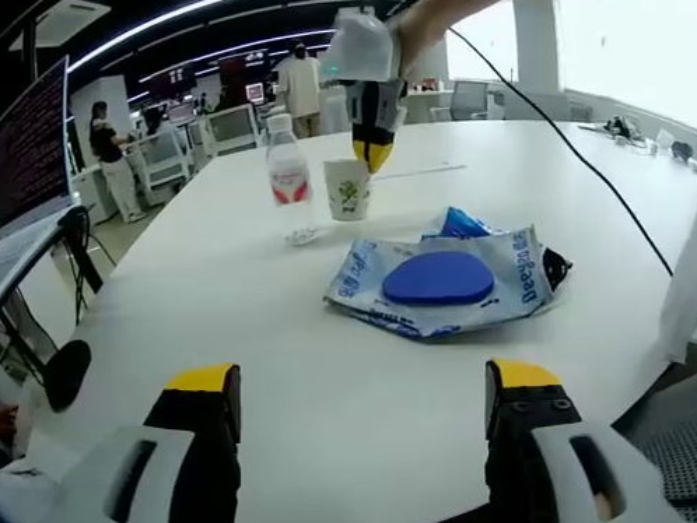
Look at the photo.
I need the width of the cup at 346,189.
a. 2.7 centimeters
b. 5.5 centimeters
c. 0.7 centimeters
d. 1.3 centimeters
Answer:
b.
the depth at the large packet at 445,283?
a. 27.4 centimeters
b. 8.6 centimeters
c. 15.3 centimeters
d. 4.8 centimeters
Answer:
a.
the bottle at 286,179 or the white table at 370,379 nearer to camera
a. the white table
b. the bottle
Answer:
a.
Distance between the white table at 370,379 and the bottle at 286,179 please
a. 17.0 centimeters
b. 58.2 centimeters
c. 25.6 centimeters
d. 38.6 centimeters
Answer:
c.
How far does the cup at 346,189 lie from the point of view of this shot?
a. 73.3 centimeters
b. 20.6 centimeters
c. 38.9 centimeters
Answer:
c.
